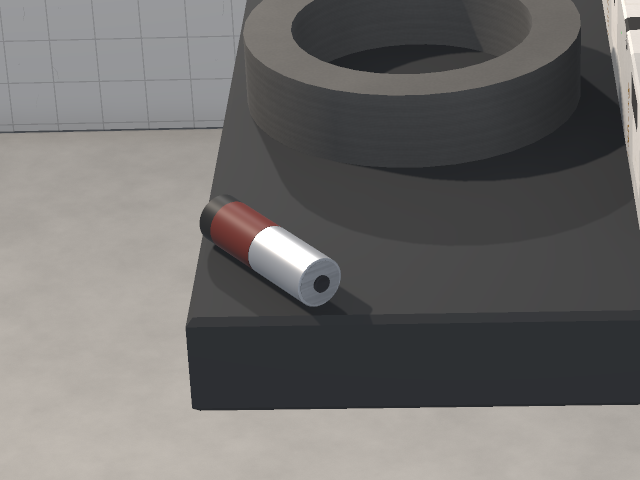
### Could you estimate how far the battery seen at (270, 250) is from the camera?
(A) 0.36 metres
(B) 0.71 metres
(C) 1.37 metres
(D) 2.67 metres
(B)

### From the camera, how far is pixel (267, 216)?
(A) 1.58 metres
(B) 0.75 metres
(B)

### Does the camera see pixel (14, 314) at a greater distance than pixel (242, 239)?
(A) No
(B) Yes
(B)

